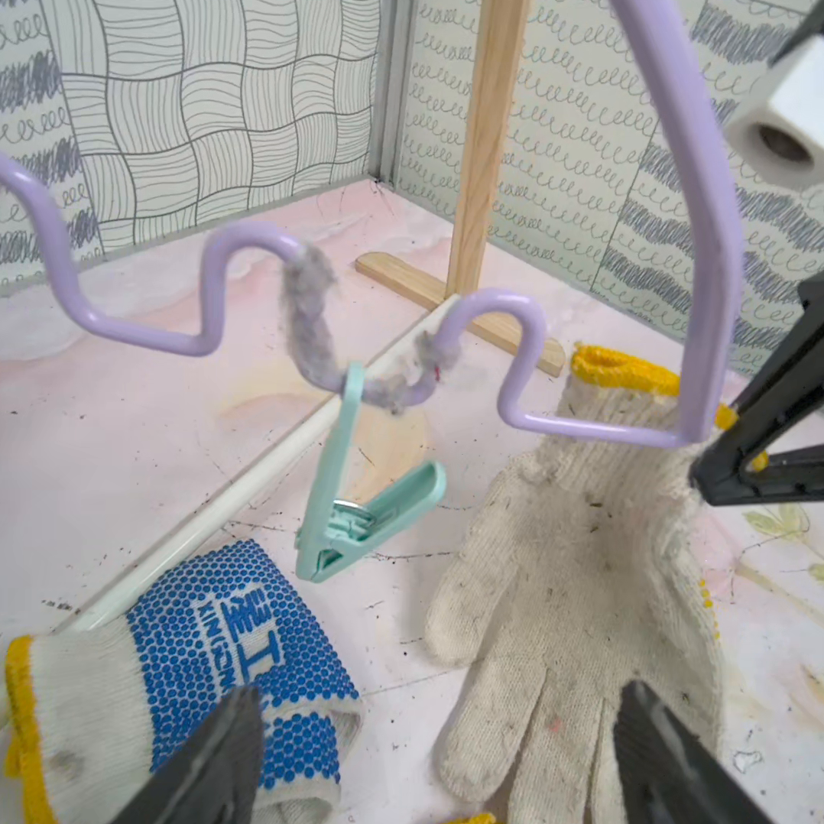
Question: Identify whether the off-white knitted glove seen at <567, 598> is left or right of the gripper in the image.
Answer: Right

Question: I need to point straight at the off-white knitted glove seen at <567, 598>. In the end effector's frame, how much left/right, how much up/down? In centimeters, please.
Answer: Right 6.3 centimeters; down 9.6 centimeters

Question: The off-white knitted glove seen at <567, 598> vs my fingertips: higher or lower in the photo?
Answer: Higher

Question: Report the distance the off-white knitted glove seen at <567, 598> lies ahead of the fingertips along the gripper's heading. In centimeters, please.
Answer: 12.4 centimeters

